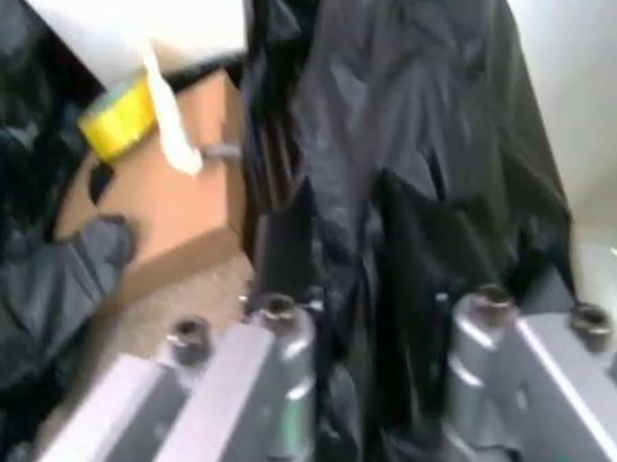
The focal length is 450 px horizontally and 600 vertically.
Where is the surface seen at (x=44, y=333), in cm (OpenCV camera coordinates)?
(-32.3, 9.3, 54.6)

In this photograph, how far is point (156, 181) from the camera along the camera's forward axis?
0.57m

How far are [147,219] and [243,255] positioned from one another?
0.415 ft

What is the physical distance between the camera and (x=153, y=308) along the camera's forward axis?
0.58 meters

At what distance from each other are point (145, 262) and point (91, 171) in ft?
0.57

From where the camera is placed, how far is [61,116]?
2.069 feet

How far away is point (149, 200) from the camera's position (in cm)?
56.7

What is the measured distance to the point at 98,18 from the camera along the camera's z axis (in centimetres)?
58.5

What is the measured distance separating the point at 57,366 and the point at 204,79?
0.34m

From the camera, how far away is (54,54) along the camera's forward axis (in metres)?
0.62

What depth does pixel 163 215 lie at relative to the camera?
0.55 m

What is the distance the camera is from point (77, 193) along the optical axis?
636 millimetres

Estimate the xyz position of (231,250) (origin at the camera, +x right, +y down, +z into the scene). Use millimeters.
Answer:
(-94, 17, 543)

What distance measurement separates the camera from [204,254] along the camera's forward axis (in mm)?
542

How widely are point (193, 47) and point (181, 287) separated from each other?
243 mm

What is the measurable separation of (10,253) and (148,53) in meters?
0.27

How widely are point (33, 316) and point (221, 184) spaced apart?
0.26 m

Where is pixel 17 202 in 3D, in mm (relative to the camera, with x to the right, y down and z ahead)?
(-384, -29, 580)
